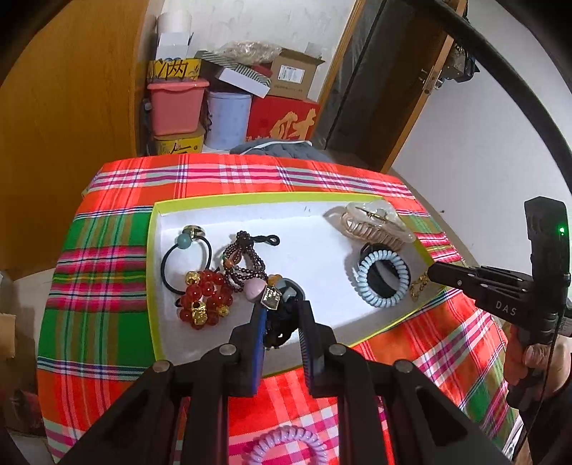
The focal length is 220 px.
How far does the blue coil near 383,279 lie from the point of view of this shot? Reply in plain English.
The picture puts the blue coil near 383,279 at a depth of 19.9 centimeters.
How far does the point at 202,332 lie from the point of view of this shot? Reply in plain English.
The picture puts the point at 202,332 at a depth of 13.9 centimeters.
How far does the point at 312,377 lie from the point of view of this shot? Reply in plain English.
The picture puts the point at 312,377 at a depth of 6.5 centimeters.
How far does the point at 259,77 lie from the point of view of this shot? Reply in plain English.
The picture puts the point at 259,77 at a depth of 67.8 centimeters.
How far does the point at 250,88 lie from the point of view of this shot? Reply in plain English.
The picture puts the point at 250,88 at a depth of 68.9 centimeters.
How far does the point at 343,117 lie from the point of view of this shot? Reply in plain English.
The picture puts the point at 343,117 at a depth of 159.1 centimeters.
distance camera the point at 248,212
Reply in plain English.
The camera is separated from the point at 248,212 by 21.5 centimeters.
